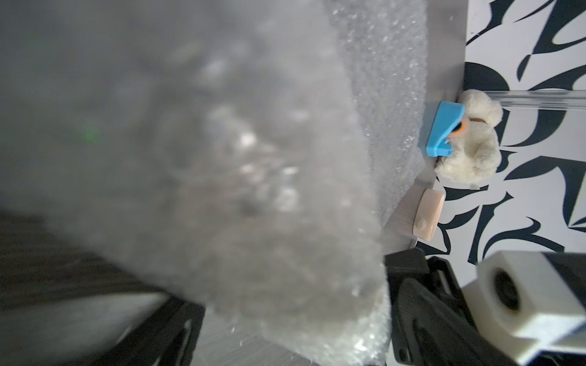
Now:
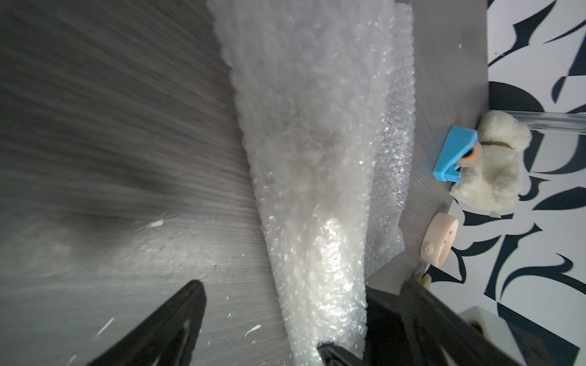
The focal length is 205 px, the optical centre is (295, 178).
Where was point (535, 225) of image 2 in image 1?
[507, 194]
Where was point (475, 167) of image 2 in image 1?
[457, 143]
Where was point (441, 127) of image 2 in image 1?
[434, 101]
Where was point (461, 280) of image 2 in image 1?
[447, 251]
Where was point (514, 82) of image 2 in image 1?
[486, 62]
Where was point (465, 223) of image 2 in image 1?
[446, 199]
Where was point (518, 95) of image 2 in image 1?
[488, 75]
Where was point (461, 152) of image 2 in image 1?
[452, 125]
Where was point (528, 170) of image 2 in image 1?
[499, 144]
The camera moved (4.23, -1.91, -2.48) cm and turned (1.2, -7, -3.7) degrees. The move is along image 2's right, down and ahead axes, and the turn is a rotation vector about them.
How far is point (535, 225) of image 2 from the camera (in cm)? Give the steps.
In image 1: (507, 194)
Lens distortion: small
Corrected for the turn = (507, 194) rotated by (-1.2, 7, 3.7) degrees = (565, 218)
Disparity in x = 565 - 535 = 30 px
Pixels from centre = 565 - 295 = 270 px
Depth = (focal length · move right - pixels from centre · move ahead) / disparity = (205 · 4.23 - 270 · (-2.48)) / 30 = (867.15 - (-669.6)) / 30 = 1536.75 / 30 = 51.2 cm
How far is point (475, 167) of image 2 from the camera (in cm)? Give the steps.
In image 1: (457, 143)
Lens distortion: small
Corrected for the turn = (457, 143) rotated by (-1.2, 7, 3.7) degrees = (504, 156)
Disparity in x = 504 - 475 = 29 px
Pixels from centre = 504 - 295 = 209 px
Depth = (focal length · move right - pixels from centre · move ahead) / disparity = (205 · 4.23 - 209 · (-2.48)) / 29 = (867.15 - (-518.32)) / 29 = 1385.47 / 29 = 47.8 cm
